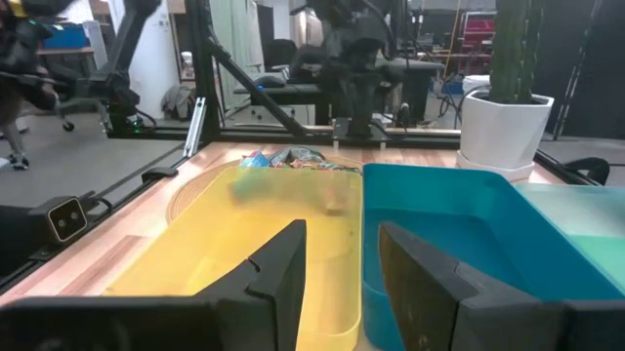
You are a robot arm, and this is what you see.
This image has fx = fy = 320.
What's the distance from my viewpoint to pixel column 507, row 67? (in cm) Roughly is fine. 53 centimetres
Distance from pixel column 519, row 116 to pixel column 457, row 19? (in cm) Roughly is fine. 380 centimetres
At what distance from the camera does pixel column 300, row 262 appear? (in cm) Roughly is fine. 9 centimetres
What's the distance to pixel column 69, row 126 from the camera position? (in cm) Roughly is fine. 374 centimetres
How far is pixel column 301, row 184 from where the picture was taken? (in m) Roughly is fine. 0.41 metres
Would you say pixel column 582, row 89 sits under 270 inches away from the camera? yes
